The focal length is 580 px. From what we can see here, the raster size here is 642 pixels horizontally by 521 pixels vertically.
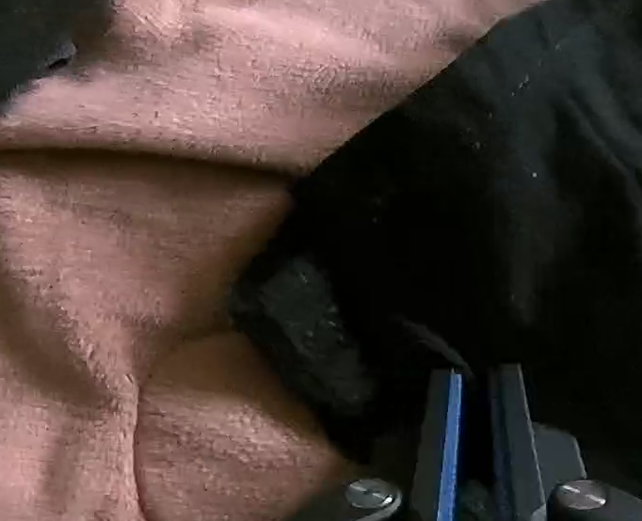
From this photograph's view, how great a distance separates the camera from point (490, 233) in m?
0.115

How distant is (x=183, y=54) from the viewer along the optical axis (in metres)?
0.123

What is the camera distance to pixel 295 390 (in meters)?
0.109

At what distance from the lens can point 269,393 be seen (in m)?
0.110

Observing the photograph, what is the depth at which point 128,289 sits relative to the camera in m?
0.109

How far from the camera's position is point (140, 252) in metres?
0.112

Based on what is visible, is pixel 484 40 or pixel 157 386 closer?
pixel 157 386

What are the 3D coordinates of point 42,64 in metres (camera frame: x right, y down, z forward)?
(-0.062, -0.040, 0.111)

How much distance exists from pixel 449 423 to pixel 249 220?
0.182ft

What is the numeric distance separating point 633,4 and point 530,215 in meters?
0.087

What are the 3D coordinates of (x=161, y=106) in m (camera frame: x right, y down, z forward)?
(-0.034, -0.031, 0.117)

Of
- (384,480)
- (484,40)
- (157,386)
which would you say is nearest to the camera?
(384,480)

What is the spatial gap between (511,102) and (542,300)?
4.6 cm

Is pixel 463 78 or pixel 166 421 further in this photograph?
pixel 463 78

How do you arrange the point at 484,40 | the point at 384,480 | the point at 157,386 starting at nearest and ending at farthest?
the point at 384,480
the point at 157,386
the point at 484,40

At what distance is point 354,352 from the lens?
0.112 m

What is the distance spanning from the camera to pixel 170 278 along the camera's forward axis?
0.366ft

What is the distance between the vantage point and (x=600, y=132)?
0.130 metres

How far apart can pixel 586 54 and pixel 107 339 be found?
0.440ft

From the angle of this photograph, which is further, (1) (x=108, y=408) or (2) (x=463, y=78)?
(2) (x=463, y=78)

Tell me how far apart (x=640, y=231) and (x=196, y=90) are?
0.106 m

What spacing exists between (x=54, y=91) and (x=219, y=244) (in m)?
0.051

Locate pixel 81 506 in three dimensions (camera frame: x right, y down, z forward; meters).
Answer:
(-0.049, 0.047, 0.100)
